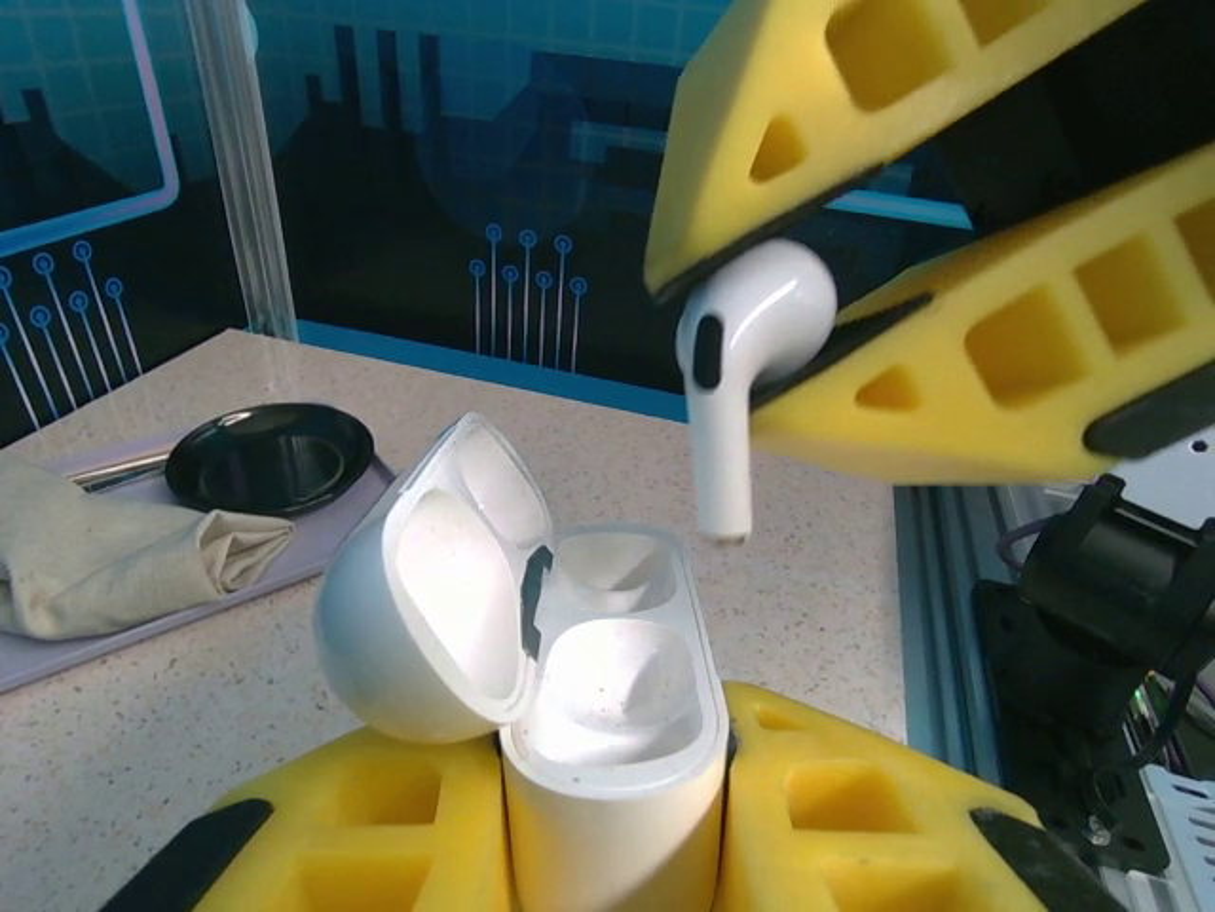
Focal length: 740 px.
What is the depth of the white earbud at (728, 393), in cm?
7.6
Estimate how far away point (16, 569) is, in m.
0.423
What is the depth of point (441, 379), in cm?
74.1
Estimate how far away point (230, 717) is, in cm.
39.9
